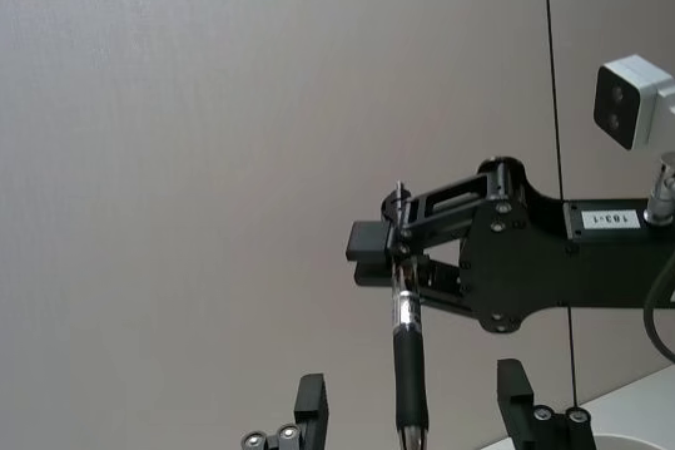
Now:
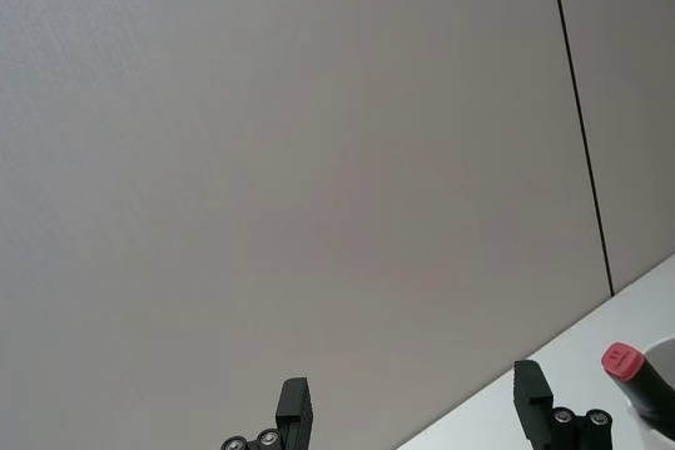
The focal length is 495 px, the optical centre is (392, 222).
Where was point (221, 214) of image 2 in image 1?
[271, 278]
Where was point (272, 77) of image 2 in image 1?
[329, 186]
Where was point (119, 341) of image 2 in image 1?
[177, 358]
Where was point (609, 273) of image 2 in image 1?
[573, 387]
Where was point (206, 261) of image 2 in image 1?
[252, 311]
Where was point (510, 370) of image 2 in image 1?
out of view
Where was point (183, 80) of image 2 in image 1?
[268, 180]
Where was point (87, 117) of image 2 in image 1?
[199, 194]
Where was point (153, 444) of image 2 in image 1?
[179, 445]
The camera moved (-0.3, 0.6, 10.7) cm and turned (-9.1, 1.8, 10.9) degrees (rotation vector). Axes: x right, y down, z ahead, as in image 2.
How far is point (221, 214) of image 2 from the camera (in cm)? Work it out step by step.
In image 1: (271, 278)
Lens distortion: small
With the camera's turn undone = (271, 278) rotated by (9.1, -1.8, -10.9) degrees = (261, 223)
Shift in x = 261 - 221 = 40 px
Pixels from centre = 261 - 392 = -131 px
Depth = (focal length · move right - pixels from centre · move ahead) / shift = (495 · (-0.3) - (-131) · 10.7) / 40 = (-148.5 - (-1401.7)) / 40 = 1253.2 / 40 = 31.3 cm
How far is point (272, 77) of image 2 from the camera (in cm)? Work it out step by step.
In image 1: (329, 186)
Lens distortion: small
With the camera's turn undone = (329, 186) rotated by (9.1, -1.8, -10.9) degrees = (298, 120)
Shift in y = 120 - 77 = 43 px
Pixels from centre = 120 - 222 = -102 px
Depth = (focal length · move down - pixels from centre · move ahead) / shift = (495 · 0.6 - (-102) · 10.7) / 43 = (297 - (-1091.4)) / 43 = 1388.4 / 43 = 32.3 cm
